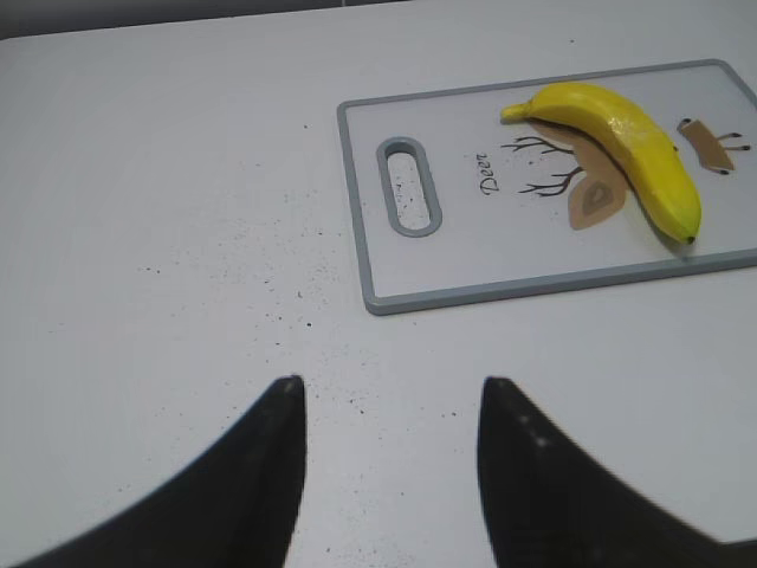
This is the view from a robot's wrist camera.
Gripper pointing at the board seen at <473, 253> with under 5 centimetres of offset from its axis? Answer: no
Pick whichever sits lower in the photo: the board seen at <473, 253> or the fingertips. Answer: the fingertips
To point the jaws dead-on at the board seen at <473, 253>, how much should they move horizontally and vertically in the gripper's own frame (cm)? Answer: right: 6.2 centimetres; down: 6.4 centimetres
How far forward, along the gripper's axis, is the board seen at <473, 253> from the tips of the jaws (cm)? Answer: 29.3 centimetres
